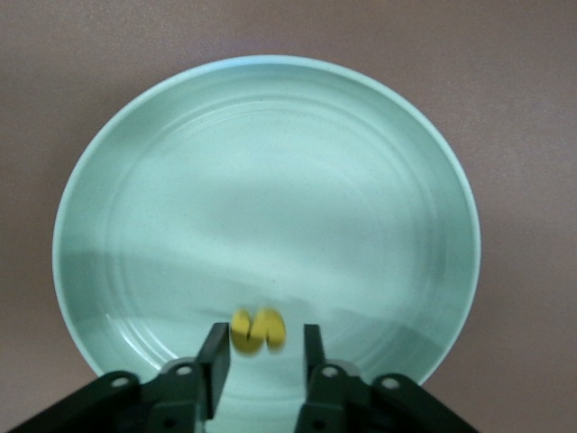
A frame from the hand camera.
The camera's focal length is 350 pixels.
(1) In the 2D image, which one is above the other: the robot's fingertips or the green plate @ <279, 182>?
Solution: the green plate @ <279, 182>
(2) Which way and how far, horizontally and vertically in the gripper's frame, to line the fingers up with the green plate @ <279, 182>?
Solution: right 6 millimeters and up 76 millimeters
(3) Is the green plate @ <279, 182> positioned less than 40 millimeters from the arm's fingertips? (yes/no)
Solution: no
